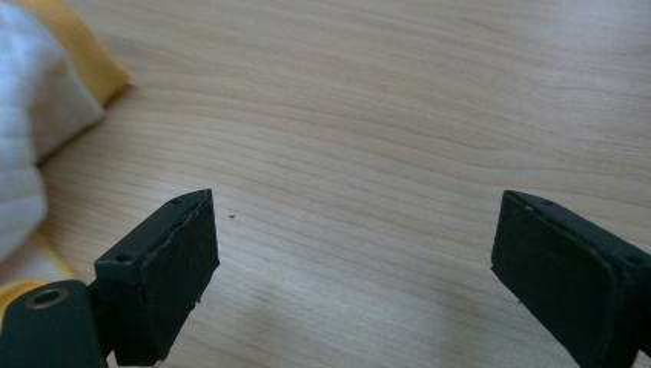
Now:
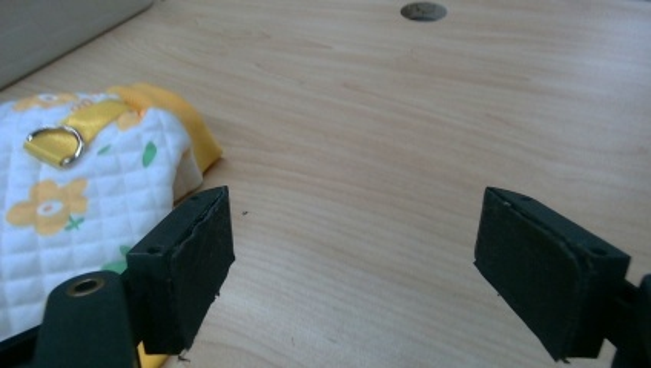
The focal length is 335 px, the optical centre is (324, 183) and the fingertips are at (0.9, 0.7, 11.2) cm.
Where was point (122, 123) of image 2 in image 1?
out of view
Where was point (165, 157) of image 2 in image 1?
[8, 65]
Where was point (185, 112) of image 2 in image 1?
[54, 13]
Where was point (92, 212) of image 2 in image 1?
out of view
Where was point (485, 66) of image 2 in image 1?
out of view
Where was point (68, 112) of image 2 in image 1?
out of view
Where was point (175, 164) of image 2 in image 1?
[31, 78]
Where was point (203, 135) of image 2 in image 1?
[91, 49]
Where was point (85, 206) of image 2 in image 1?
out of view
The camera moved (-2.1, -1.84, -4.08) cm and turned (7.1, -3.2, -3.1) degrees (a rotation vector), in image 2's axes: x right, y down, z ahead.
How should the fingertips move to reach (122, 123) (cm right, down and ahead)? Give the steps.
Same point in image 1: out of view, so can't triangulate
Estimated depth ≈ 17.2 cm
Right of the camera = (x - centre x) × depth / focal length = (122 - 324) × 17.2 / 335 = -10.4 cm
Down from the camera = (y - centre y) × depth / focal length = (123 - 183) × 17.2 / 335 = -3.1 cm
From the fingertips = (right, down, depth) - fingertips = (-10.4, -3.1, 17.2) - (0.9, 0.7, 11.2) = (-11.3, -3.8, 6.0) cm
Between the fingers? no
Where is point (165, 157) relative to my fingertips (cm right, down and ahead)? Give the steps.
Same point in image 1: (8, 65)
Lens distortion: small
With the camera's turn undone = (8, 65) rotated by (-7.1, 3.2, 3.1) degrees = (57, 99)
Disparity in x = 57 - 165 = -108 px
Pixels from centre = 57 - 324 = -267 px
Depth = (focal length × move right - pixels from centre × move ahead) / disparity = (335 × (-2.1) - (-267) × (-4.08)) / (-108) = (-703.5 - 1089.36) / (-108) = -1792.86 / (-108) = 16.6 cm
Right of the camera = (x - centre x) × depth / focal length = (165 - 324) × 16.6 / 335 = -7.9 cm
Down from the camera = (y - centre y) × depth / focal length = (157 - 183) × 16.6 / 335 = -1.3 cm
From the fingertips = (right, down, depth) - fingertips = (-7.9, -1.3, 16.6) - (0.9, 0.7, 11.2) = (-8.8, -2.0, 5.4) cm
Between the fingers? no
